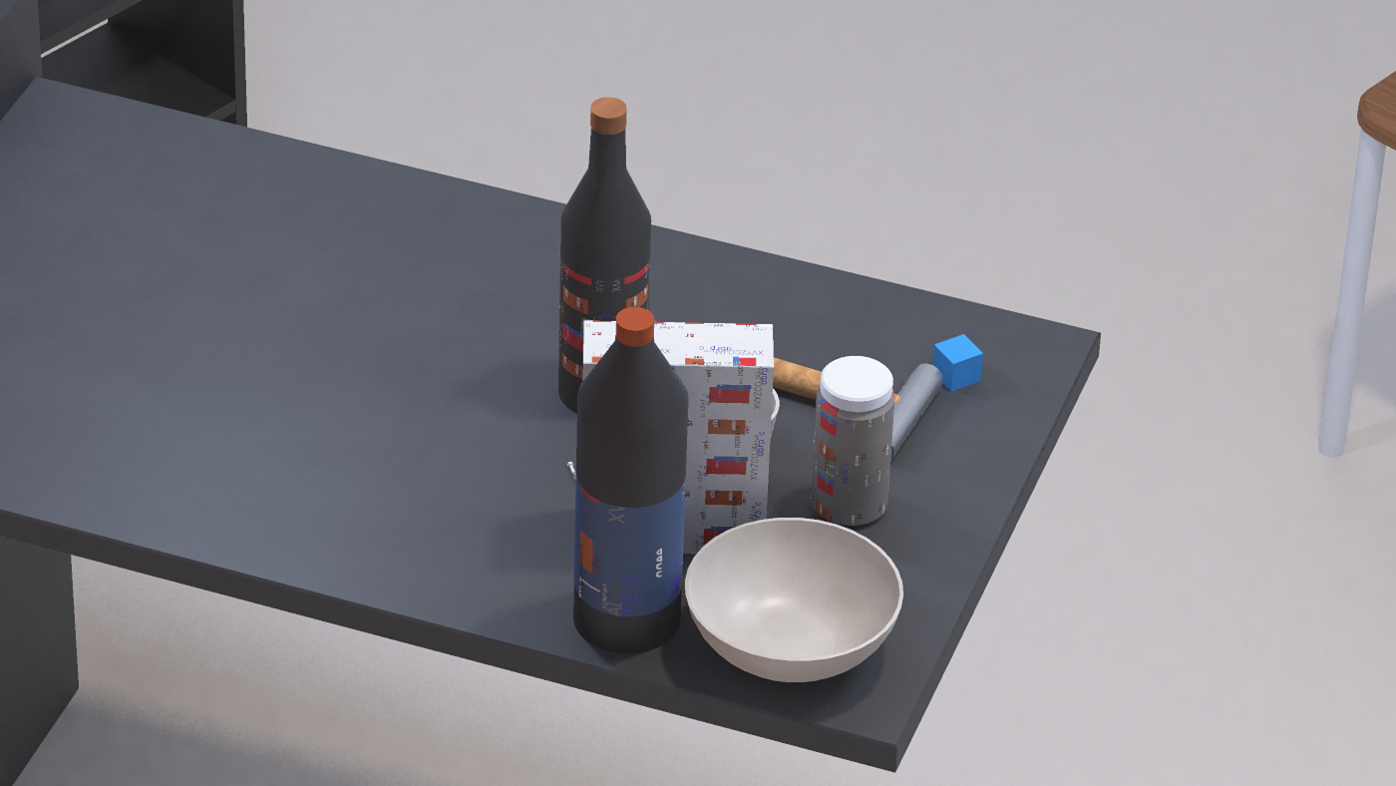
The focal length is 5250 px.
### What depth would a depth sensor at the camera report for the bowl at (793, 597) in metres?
4.32 meters

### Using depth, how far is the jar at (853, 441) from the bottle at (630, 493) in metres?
0.25 meters

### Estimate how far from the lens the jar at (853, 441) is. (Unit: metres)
4.34 meters

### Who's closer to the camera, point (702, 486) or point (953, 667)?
point (702, 486)

